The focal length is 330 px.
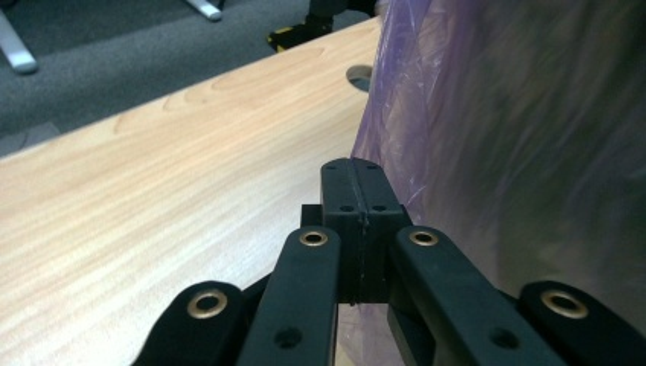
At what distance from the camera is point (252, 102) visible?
295 millimetres

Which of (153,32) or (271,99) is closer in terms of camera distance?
(271,99)

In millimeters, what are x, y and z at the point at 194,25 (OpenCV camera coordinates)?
(-589, -727, 1518)

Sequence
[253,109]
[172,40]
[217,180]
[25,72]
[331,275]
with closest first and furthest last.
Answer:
1. [331,275]
2. [217,180]
3. [253,109]
4. [25,72]
5. [172,40]

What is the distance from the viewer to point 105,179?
0.734ft

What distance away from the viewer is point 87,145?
0.780 ft

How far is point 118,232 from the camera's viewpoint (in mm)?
202

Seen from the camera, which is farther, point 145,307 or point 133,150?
point 133,150

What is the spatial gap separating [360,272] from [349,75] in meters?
0.293

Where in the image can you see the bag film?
[520,153]

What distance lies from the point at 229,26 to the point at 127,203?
61.97 inches

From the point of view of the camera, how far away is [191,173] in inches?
9.36

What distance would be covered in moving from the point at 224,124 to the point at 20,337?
180 mm

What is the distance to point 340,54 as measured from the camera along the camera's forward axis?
1.212 feet

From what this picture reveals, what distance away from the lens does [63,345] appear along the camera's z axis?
0.534ft

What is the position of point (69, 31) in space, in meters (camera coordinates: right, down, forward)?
(-1.037, -0.621, 1.344)

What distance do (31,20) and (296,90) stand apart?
5.435 ft

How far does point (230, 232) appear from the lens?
215 mm
